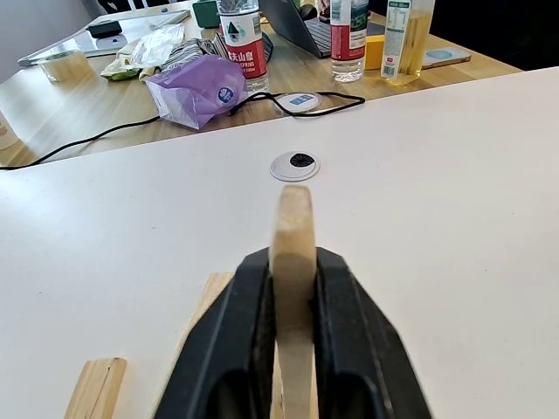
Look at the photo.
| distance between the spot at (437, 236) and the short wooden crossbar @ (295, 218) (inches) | 8 |
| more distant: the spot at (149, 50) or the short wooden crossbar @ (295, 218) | spot at (149, 50) |
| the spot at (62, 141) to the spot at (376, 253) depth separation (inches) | 9 |
